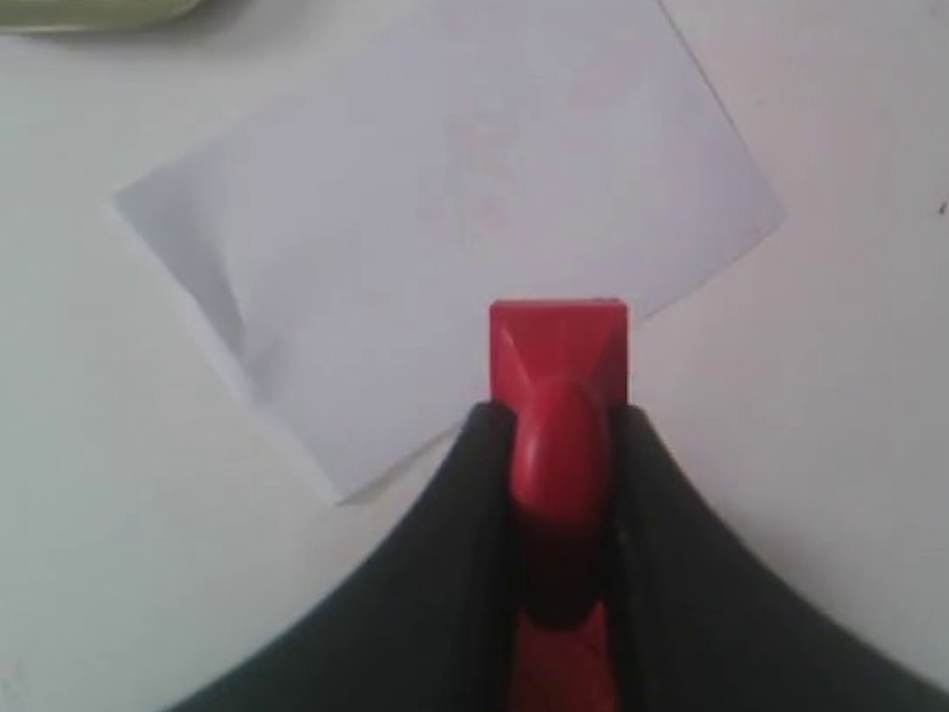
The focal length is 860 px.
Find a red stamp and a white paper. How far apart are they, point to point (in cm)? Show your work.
Red stamp: at (559, 357), depth ≈ 11.3 cm
White paper: at (457, 199), depth ≈ 24.2 cm
Offset in the image plane ≈ 4.3 cm
Depth offset = 24.2 - 11.3 = 12.9 cm
Straight-line distance = √(offset in the image plane² + depth offset²) = √(4.3² + 12.9²) = 13.6 cm
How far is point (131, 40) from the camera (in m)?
0.235
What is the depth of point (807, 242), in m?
0.249
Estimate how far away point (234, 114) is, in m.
0.237
